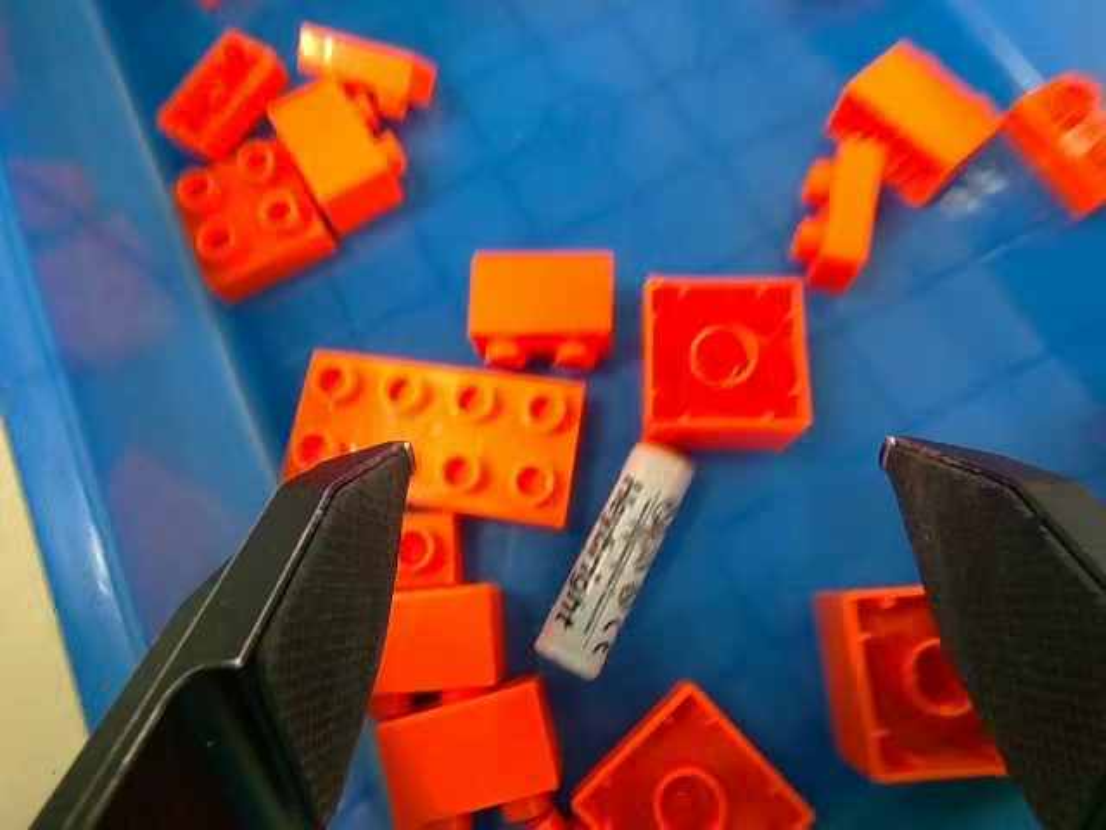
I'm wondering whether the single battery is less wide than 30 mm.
Yes.
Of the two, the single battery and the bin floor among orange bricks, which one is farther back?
The bin floor among orange bricks.
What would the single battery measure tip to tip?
47 mm.
